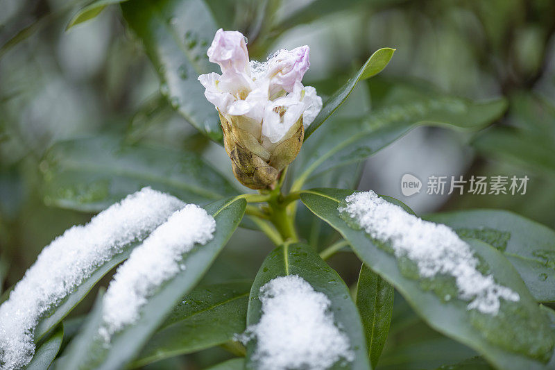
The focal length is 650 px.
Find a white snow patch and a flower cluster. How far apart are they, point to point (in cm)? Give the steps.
White snow patch: at (429, 249), depth ≈ 15.8 cm
Flower cluster: at (259, 106), depth ≈ 17.1 cm
Offset across the image ≈ 5.5 cm
Depth offset = 17.1 − 15.8 = 1.3 cm
Straight-line distance = √(offset across the image² + depth offset²) = √(5.5² + 1.3²) = 5.7 cm
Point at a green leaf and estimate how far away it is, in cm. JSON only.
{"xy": [388, 126], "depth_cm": 23.5}
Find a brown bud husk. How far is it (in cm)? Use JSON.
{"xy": [258, 155], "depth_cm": 18.0}
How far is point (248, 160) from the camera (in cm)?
18.1
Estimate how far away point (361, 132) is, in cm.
23.8
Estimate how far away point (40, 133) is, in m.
0.333
